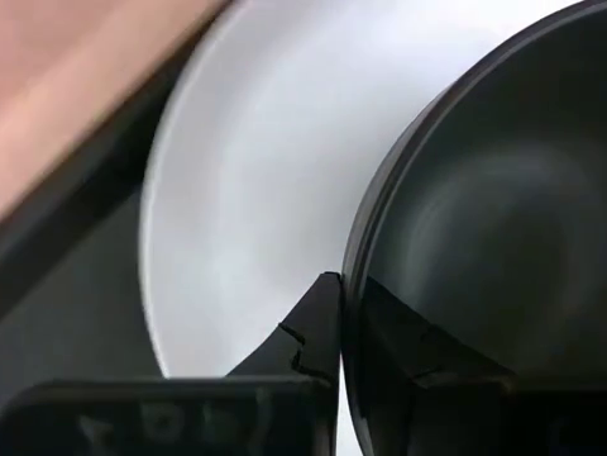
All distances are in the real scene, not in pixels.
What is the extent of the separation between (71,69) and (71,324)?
100 mm

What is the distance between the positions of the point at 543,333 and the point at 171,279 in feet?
0.46

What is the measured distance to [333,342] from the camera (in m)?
0.07

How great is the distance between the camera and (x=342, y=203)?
177 mm

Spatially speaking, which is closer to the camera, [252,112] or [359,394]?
[359,394]

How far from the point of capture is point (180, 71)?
161mm

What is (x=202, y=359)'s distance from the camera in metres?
0.17

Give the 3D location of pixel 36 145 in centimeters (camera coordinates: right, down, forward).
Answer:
(-10.3, -3.2, 16.0)

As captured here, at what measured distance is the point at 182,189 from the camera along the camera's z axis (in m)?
0.16

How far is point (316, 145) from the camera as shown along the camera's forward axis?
0.17m

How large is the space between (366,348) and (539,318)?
0.09m

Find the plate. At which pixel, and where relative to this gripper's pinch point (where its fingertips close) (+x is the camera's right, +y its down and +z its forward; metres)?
(252, 165), offset (-0.034, -0.044, 0.062)

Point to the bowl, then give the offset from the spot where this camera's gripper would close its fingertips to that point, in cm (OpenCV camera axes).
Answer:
(545, 215), offset (6.9, -2.3, 2.8)

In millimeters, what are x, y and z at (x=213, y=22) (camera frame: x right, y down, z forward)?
(-35, -81, 162)

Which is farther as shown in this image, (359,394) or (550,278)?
(550,278)

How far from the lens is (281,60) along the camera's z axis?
16.3 cm

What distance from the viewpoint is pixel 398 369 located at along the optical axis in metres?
0.06

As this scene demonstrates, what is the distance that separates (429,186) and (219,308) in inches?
3.91
